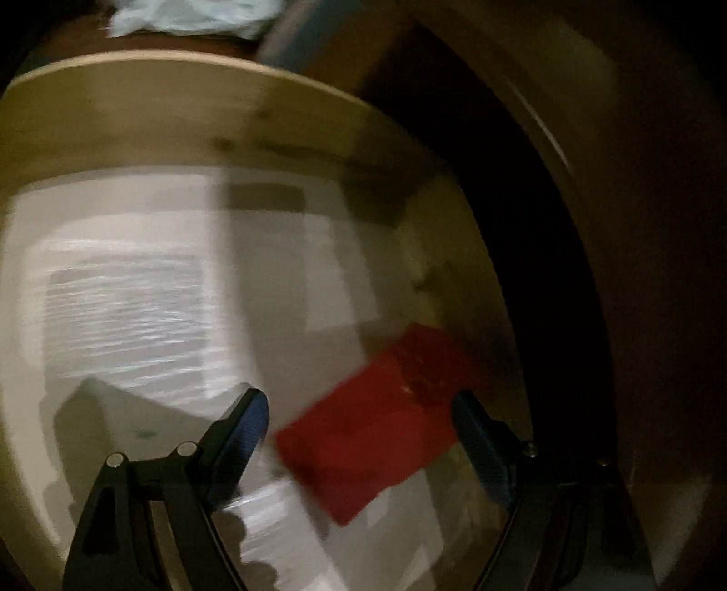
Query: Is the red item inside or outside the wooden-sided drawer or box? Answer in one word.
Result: Inside
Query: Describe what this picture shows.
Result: A dark two-jawed gripper reaches into a wooden-sided drawer or box with a pale bottom, where a red, roughly rectangular item lies.
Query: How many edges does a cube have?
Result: A cube has twelve edges.
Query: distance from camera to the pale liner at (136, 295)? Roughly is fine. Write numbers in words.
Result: Ten centimetres.
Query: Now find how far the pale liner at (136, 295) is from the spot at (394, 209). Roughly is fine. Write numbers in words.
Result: Twenty centimetres.
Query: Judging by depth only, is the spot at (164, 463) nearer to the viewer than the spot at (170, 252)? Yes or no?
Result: Yes.
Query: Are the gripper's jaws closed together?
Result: No, they're apart.
